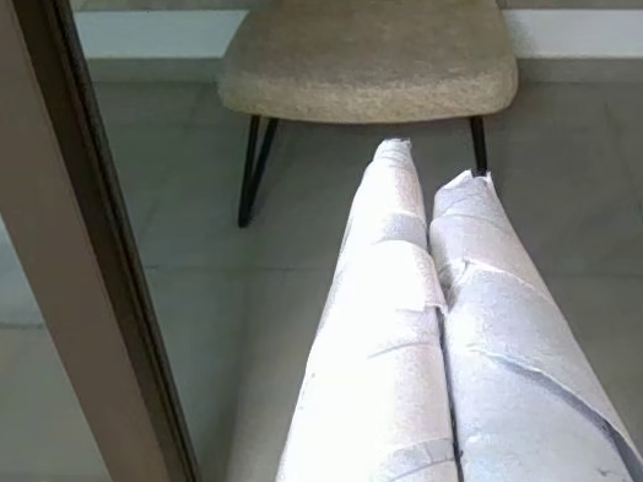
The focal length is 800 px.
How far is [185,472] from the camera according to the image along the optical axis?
1.165m

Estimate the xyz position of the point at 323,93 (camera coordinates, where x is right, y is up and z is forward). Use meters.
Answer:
(0.004, 0.306, 1.700)

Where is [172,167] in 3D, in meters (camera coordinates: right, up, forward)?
(-0.400, 0.192, 2.171)

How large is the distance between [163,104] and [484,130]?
3.070ft

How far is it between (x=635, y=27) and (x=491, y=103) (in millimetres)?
900

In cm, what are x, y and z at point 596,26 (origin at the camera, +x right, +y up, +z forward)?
(79.9, 61.9, 230.3)

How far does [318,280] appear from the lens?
181.8 cm

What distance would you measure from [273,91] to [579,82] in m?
1.027

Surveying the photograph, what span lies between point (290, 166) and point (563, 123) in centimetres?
75.0

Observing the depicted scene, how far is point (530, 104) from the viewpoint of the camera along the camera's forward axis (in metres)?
2.218

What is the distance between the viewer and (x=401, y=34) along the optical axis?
72.90 inches

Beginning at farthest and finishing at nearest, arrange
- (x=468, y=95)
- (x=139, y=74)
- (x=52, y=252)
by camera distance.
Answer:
(x=139, y=74) > (x=468, y=95) > (x=52, y=252)

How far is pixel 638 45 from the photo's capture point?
232.8 centimetres

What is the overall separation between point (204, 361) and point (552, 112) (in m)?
1.185

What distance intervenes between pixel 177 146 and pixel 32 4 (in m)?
1.567

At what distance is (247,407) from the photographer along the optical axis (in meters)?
1.600

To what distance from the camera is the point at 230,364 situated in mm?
1681

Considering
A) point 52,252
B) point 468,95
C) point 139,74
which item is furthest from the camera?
point 139,74

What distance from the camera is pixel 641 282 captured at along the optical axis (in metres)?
1.733

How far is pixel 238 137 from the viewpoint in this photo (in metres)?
2.232

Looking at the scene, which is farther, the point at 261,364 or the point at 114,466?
the point at 261,364

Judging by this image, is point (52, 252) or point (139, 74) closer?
point (52, 252)
